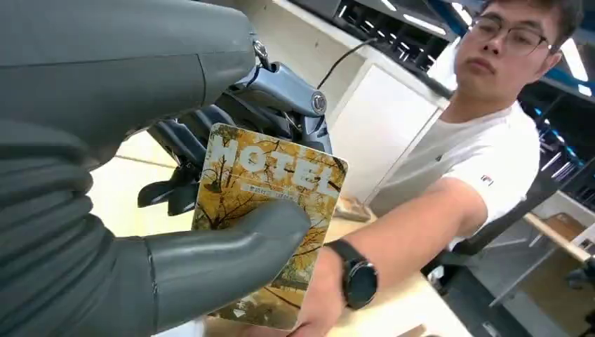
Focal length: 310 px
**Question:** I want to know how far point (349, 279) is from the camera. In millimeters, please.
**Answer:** 304 mm

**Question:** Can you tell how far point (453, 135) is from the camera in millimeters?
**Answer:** 628 mm

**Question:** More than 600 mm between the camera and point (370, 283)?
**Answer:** no

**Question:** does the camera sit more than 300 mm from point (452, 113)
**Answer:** yes

